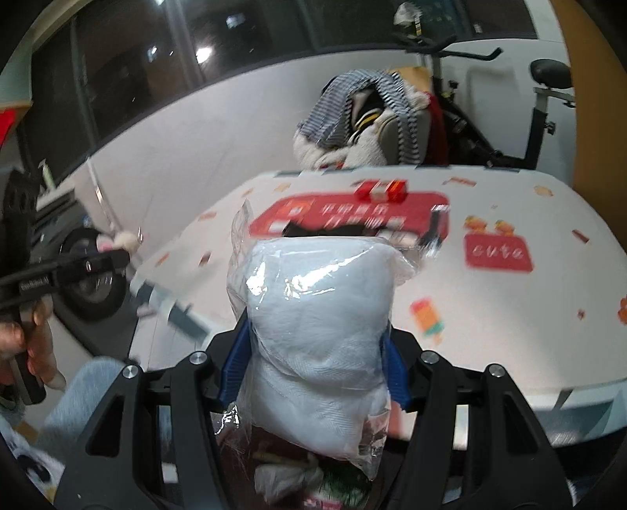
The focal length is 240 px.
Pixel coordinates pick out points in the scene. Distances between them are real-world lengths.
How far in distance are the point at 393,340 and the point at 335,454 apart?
0.061 metres

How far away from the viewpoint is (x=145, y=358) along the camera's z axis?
0.887 meters

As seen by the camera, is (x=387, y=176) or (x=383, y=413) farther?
(x=387, y=176)

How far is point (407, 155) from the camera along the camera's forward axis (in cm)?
74.8

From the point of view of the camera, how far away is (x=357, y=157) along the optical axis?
0.780m

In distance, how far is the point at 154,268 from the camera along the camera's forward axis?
0.468m

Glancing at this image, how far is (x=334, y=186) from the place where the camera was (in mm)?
557

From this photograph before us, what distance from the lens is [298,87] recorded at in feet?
3.482

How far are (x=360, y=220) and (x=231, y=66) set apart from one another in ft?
4.319

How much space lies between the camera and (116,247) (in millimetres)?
155

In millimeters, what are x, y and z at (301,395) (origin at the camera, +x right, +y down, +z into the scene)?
(-5, 61, 89)

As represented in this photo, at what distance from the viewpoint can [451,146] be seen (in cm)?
94.4

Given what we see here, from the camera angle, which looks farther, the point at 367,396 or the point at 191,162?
the point at 191,162

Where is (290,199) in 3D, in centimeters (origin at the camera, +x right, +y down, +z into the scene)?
(-5.6, -12.2, 56.2)

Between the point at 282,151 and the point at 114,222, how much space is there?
107.4 centimetres

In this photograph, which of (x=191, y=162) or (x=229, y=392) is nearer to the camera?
(x=229, y=392)

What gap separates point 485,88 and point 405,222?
1224 millimetres

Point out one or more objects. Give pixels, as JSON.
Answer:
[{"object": "clear plastic bag", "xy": [318, 314]}]
